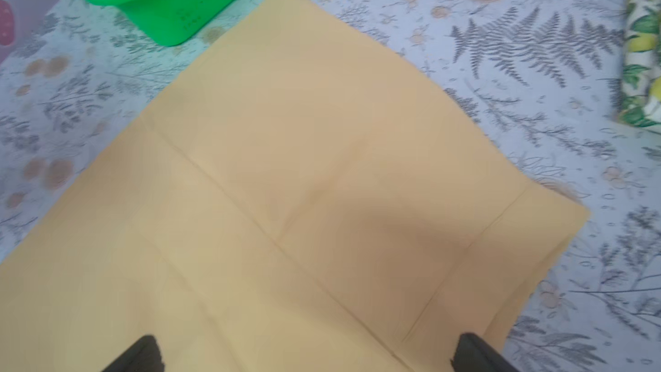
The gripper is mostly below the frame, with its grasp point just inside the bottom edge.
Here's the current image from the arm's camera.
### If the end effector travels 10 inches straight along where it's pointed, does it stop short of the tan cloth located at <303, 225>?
nope

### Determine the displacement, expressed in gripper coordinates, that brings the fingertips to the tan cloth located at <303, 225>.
0.3 inches to the left, 2.7 inches down and 6.6 inches forward

